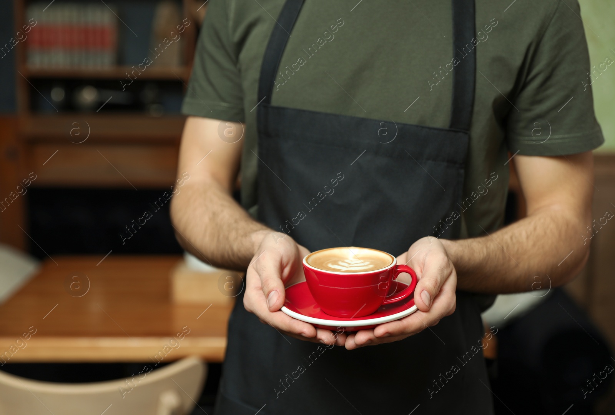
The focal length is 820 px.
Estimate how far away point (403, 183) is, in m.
1.130
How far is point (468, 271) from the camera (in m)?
1.071
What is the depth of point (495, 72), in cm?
109.9
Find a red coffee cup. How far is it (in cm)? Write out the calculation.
Position in the image: (353, 280)
Edges: (306, 279), (416, 281)
Size in pixels = sqrt((416 - 306)^2 + (281 - 279)^2) = 110 px
Actual size ≈ 13.1 cm
Depth = focal length * actual size / size in pixels = 820 * 13.1 / 110 = 97.7 cm
